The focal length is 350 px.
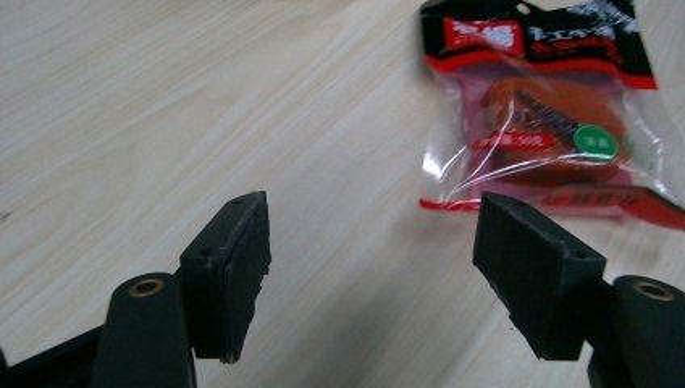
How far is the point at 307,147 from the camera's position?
0.171 metres

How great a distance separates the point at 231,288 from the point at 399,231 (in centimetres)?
9.4

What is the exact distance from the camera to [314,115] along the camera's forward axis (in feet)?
0.587

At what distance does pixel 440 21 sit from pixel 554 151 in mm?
102

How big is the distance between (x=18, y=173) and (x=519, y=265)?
211 mm

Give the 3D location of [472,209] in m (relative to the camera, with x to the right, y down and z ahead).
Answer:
(0.054, 0.006, 0.146)

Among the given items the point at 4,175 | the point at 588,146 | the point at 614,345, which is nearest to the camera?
the point at 614,345

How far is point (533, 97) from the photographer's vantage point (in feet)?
0.512

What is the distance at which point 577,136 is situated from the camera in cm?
14.3

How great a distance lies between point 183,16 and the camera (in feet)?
0.689

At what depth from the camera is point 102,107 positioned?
180 millimetres

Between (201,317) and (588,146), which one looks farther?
(588,146)

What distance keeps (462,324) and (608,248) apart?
0.243 ft

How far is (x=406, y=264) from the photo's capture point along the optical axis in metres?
0.147

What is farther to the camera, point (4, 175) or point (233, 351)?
point (4, 175)

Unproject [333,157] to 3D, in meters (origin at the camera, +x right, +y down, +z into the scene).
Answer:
(-0.004, -0.018, 0.168)

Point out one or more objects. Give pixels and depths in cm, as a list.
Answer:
- packet [543,105]: 15.3 cm

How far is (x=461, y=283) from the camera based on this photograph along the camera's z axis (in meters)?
0.143
